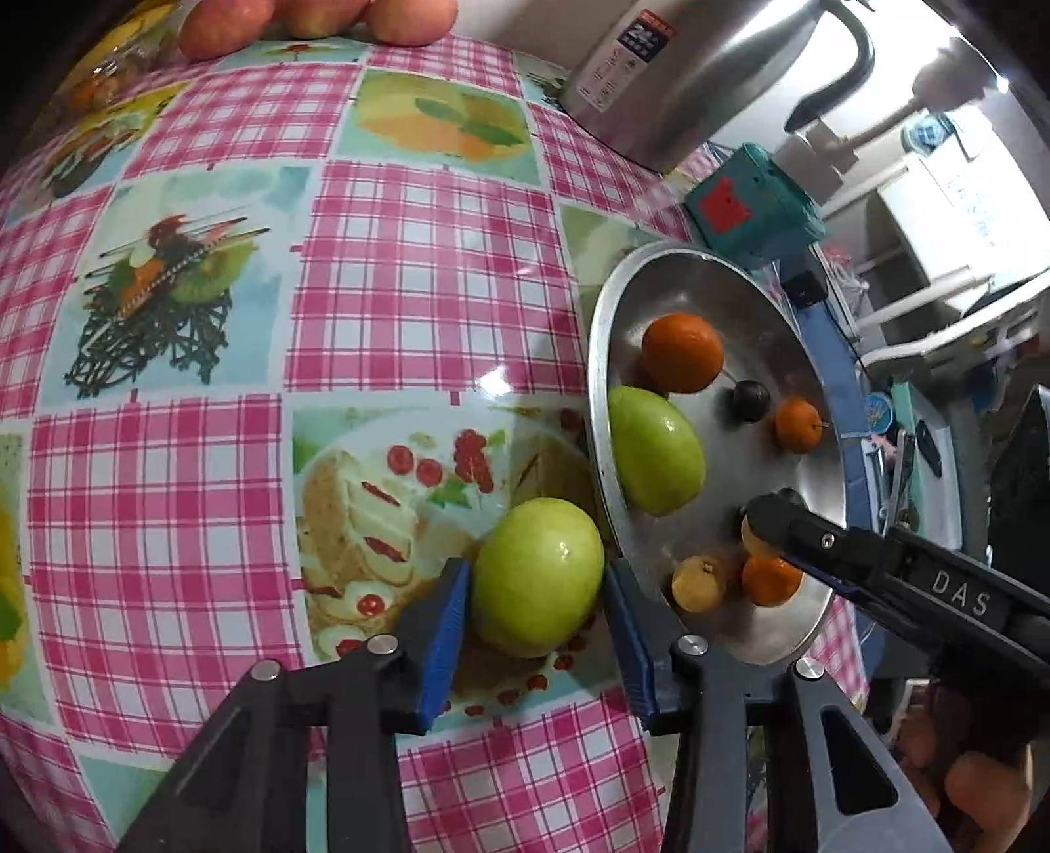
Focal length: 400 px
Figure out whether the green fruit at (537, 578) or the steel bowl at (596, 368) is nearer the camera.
the green fruit

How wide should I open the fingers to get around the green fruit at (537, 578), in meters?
0.038 meters

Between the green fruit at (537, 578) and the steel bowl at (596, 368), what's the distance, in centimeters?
7.2 centimeters

